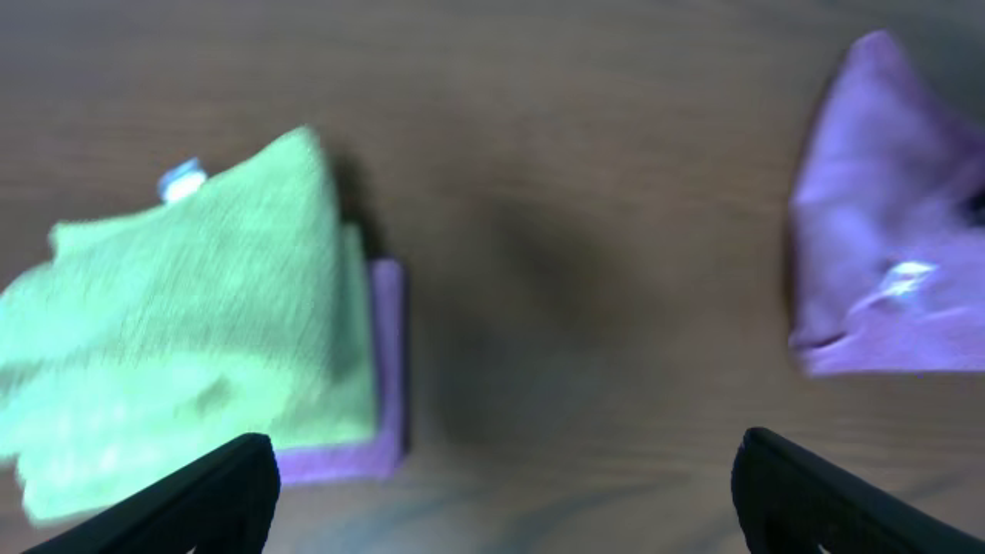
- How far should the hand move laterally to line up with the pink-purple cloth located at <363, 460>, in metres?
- My estimate is 0.067 metres left.
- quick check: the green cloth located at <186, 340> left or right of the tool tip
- Left, as far as I can tell.
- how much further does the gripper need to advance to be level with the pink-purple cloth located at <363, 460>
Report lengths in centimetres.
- Close to 11.5 centimetres.
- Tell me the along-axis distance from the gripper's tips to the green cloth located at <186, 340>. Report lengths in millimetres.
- 95 millimetres or so.
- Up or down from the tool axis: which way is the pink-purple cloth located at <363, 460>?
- Move down.
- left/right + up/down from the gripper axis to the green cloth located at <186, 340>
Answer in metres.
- It's 0.122 metres left and 0.037 metres down.
